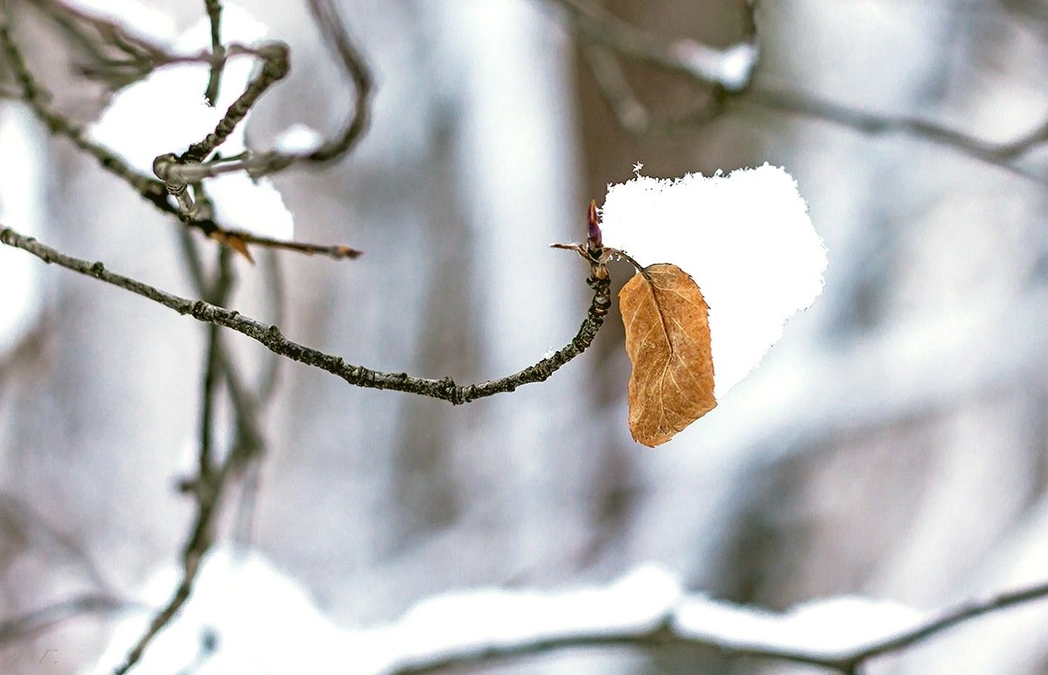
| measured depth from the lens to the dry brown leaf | 11.8 inches |
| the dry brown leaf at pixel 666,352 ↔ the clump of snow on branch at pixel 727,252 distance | 1.3 inches |
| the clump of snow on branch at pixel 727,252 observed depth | 12.3 inches |
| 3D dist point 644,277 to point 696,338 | 0.8 inches |
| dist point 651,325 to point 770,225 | 1.6 inches |
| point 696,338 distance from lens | 11.6 inches |
